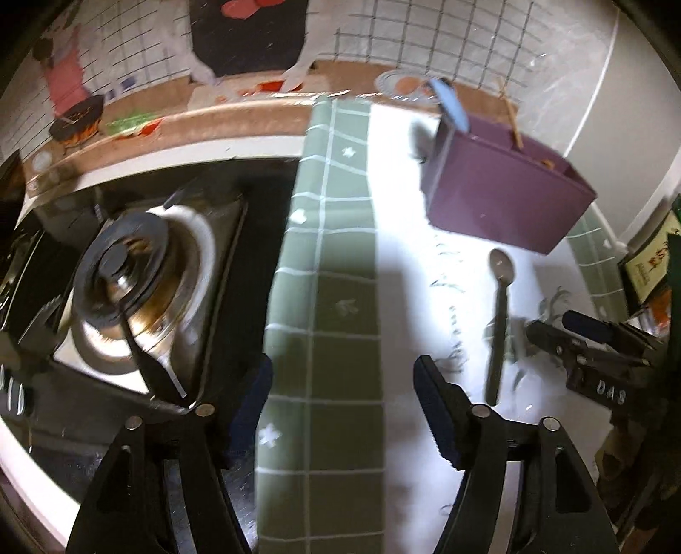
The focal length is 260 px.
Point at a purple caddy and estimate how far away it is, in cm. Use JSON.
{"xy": [506, 200], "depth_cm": 19.9}
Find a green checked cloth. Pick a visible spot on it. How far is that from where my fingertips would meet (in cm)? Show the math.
Where the fingertips would meet: pixel (341, 356), depth ≈ 13.1 cm
Green checked cloth: pixel (327, 272), depth ≈ 20.3 cm
Forward = object depth - fingertip depth = 20.3 - 13.1 = 7.2 cm
Right of the fingertips ≈ -1.0 cm
Down from the fingertips ≈ -4.6 cm
Straight-line distance = sqrt(forward^2 + right^2 + down^2) = sqrt(7.2^2 + (-1.0)^2 + (-4.6)^2) = 8.6 cm
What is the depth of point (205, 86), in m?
0.251
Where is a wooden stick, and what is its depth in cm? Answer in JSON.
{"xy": [513, 124], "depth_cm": 19.1}
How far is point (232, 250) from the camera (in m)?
0.207
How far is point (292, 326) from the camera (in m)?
0.176
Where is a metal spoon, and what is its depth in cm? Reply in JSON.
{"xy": [500, 310], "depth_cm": 20.4}
